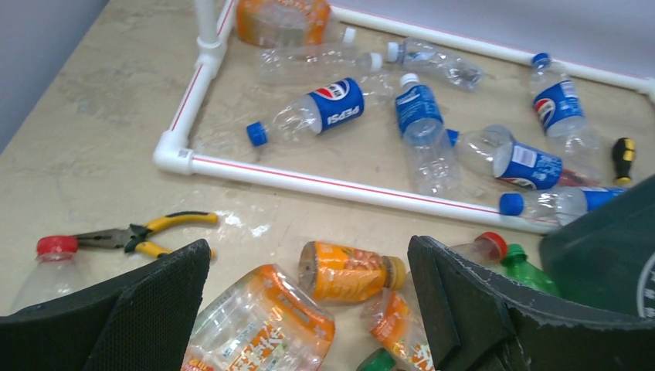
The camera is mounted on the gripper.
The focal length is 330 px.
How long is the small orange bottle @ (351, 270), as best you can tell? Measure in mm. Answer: around 121 mm
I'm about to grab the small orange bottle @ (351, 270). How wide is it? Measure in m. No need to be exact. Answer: around 0.06 m
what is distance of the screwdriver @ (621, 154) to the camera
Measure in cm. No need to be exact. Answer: around 58 cm
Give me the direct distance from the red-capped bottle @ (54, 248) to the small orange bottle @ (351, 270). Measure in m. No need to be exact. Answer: around 0.30 m
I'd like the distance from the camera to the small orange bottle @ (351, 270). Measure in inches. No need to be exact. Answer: around 14 in
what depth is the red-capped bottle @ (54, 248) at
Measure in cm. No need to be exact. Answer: around 33 cm
